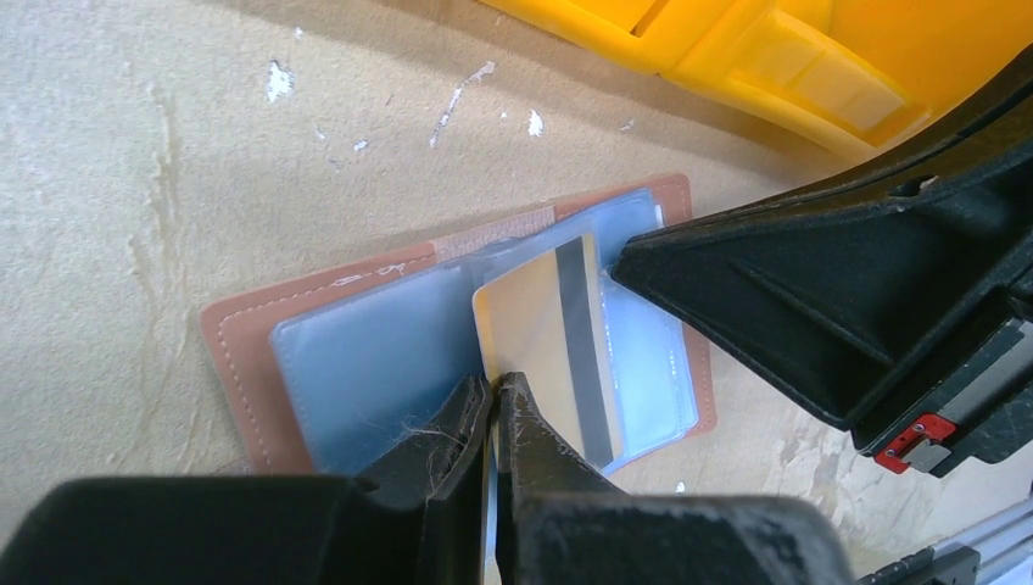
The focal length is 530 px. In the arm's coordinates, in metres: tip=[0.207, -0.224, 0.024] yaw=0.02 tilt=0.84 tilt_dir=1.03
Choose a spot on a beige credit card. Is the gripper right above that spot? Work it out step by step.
Beige credit card: pixel (540, 304)
Going straight down, the gripper lands at: (473, 372)
Error right in the picture ≈ 0.021 m
Error up in the picture ≈ 0.021 m
Picture right, in the arm's axes = (cos(yaw), sin(yaw)) = (cos(0.02), sin(0.02)) = (1.000, 0.020)
Picture up, in the arm's axes = (-sin(yaw), cos(yaw)) = (-0.020, 1.000)
Move = error right × picture right + error up × picture up = 0.021 × (1.000, 0.020) + 0.021 × (-0.020, 1.000) = (0.021, 0.021) m
Target = tip + move = (0.207, -0.224) + (0.021, 0.021) = (0.228, -0.203) m
Length of the move = √(0.021² + 0.021²) = 0.030 m
Lined up (within 0.02 m)? 0.030 ≥ 0.02, so no
